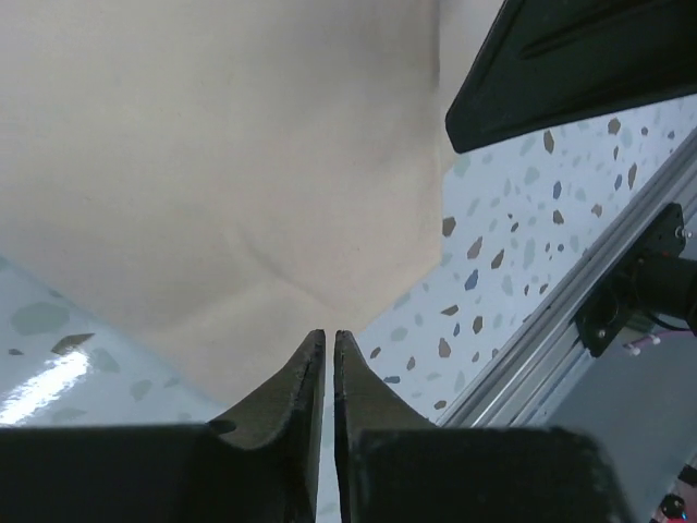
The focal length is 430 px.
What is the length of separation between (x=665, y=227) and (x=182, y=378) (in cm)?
52.8

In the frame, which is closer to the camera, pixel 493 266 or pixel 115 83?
pixel 115 83

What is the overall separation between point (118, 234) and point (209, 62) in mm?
87

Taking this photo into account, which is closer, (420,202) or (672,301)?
(420,202)

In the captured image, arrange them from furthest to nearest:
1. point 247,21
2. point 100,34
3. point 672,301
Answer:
point 672,301 > point 247,21 > point 100,34

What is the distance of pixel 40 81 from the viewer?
0.168 m

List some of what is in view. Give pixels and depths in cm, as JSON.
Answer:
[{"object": "wrap", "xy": [218, 141], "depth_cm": 19.6}]

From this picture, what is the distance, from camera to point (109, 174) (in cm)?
18.3

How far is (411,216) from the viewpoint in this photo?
26.4 cm

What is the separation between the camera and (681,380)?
0.622 meters

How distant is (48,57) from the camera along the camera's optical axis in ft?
0.554

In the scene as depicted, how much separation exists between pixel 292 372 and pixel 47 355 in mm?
166

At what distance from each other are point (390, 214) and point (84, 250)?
0.518 ft

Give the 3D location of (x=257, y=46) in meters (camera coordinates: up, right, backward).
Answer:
(0.103, -0.046, -0.198)

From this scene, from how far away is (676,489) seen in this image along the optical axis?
0.709 metres

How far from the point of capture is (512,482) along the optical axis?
31 mm

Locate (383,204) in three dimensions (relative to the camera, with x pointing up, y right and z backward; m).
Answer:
(0.035, 0.016, -0.248)

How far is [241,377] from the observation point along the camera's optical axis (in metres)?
0.241
